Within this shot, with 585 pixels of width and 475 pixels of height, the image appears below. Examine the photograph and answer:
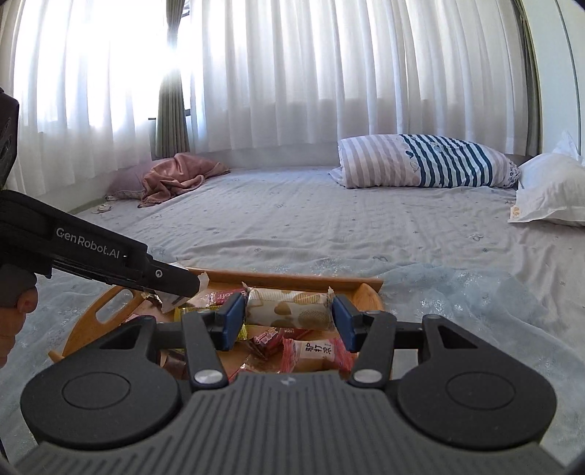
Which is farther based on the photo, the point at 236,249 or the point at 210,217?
the point at 210,217

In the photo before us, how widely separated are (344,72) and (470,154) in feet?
2.611

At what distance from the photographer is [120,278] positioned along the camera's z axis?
11.5 cm

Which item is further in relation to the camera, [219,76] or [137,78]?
[219,76]

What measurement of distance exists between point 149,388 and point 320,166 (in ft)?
5.050

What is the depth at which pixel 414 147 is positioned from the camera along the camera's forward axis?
3.464 ft

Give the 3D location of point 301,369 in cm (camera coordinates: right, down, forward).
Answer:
(1.0, 11.8, 21.4)

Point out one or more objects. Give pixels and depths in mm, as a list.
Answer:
- beige patterned snack bar (289, 307): 136 mm
- pink packet (318, 353): 226 mm

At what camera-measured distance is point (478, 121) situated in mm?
1185

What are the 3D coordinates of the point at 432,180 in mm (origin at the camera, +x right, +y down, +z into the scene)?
(565, -208, 968)

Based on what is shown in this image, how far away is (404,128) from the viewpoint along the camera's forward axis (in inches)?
51.69

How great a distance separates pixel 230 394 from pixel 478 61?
179.0 cm

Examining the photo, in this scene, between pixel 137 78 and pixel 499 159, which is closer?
pixel 499 159

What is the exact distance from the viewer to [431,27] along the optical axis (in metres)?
1.060

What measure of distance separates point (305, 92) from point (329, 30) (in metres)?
0.418

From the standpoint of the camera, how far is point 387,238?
0.533m

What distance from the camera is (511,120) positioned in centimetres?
109.7

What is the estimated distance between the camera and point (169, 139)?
1.463 metres
